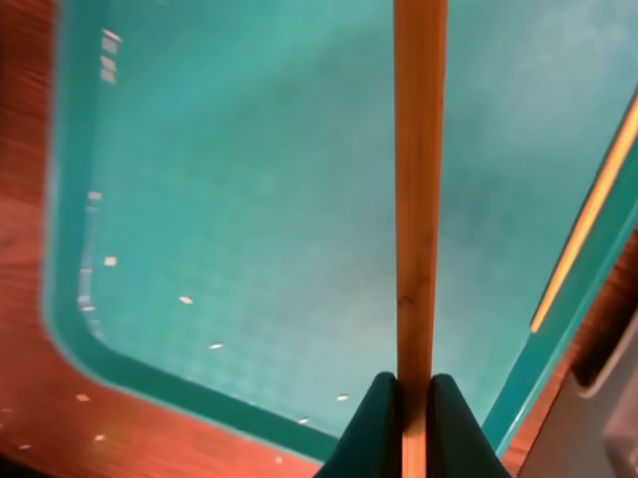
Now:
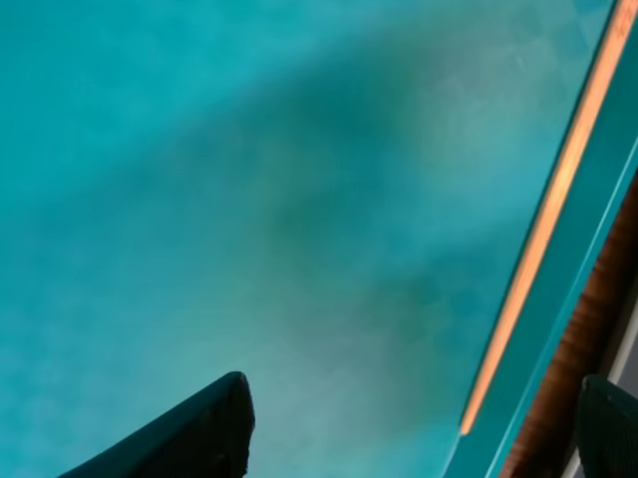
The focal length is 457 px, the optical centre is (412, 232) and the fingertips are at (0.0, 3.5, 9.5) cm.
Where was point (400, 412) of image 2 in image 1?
[484, 310]
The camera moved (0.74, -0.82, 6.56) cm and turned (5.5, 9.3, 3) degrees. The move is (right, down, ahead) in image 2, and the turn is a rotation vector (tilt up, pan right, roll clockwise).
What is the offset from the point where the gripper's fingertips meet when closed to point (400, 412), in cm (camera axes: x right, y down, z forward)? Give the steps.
Match in image 1: (484, 310)
Lens distortion: small
Without the rotation = (484, 310) rotated by (-5.5, -9.3, -3) degrees = (415, 353)
Shift in y = 353 - 412 = -59 px
Pixels from centre = 353 - 232 = 121 px
Depth = (focal length * move down - pixels from centre * move ahead) / shift = (457 * (-0.82) - 121 * 6.56) / (-59) = (-374.74 - 793.76) / (-59) = -1168.5 / (-59) = 19.8 cm
Right of the camera = (x - centre x) * depth / focal length = (400 - 412) * 19.8 / 457 = -0.5 cm
Down from the camera = (y - centre y) * depth / focal length = (412 - 232) * 19.8 / 457 = 7.8 cm
From the fingertips = (right, down, depth) - fingertips = (-0.5, 7.8, 19.8) - (0.0, 3.5, 9.5) = (-0.5, 4.3, 10.3) cm
Is that point where the fingertips would close? no
